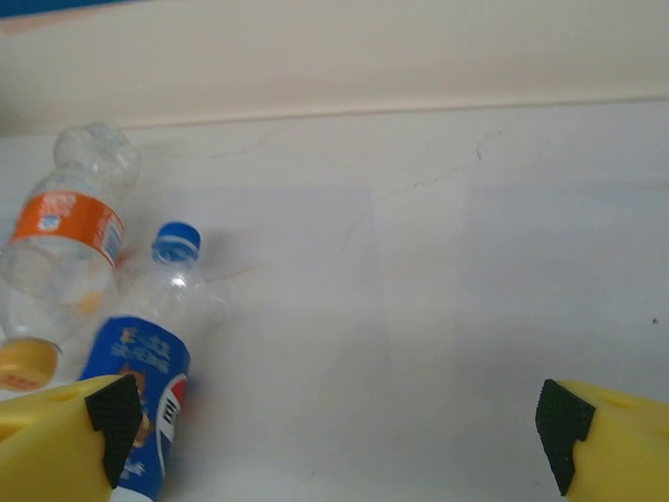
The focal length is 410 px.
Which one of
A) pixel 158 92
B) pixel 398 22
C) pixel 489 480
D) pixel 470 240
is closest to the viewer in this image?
pixel 489 480

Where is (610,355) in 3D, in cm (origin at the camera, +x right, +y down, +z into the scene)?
(15.0, 5.6, 21.9)

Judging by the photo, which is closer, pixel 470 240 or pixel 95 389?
pixel 95 389

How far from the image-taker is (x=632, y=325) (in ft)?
0.75

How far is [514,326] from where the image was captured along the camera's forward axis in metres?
0.24

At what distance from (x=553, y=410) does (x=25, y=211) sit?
33.1 centimetres

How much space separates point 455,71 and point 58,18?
17.32 inches

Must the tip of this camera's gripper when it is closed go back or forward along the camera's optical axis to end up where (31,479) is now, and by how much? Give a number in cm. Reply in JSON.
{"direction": "back", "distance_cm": 3.0}

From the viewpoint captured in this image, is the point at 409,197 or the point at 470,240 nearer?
the point at 470,240

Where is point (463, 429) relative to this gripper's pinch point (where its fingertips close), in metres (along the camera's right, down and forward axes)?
(0.065, 0.056, 0.112)

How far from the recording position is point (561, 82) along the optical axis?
41.0cm

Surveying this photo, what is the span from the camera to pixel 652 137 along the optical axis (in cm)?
33.7

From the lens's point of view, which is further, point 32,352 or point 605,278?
point 605,278

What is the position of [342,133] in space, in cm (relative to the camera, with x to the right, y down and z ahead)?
(1.0, -12.0, 42.0)

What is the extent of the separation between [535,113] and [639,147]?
9.2 cm

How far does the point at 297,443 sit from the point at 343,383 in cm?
4.0

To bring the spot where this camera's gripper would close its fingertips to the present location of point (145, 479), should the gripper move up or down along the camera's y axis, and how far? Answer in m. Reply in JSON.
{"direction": "down", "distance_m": 0.066}

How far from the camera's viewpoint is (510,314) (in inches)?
9.69

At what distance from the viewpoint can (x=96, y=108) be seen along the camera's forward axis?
0.53 m

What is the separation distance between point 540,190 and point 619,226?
0.06 metres

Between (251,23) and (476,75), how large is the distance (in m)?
0.24

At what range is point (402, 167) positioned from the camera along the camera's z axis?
1.190 ft

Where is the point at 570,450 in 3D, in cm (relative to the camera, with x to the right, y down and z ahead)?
(4.8, 4.0, 8.2)

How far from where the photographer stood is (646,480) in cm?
6.3

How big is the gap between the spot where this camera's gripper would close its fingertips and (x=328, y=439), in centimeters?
13.5

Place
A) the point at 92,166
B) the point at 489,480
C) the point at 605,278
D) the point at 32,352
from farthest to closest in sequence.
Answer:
1. the point at 92,166
2. the point at 605,278
3. the point at 32,352
4. the point at 489,480

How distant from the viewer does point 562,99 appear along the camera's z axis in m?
0.41
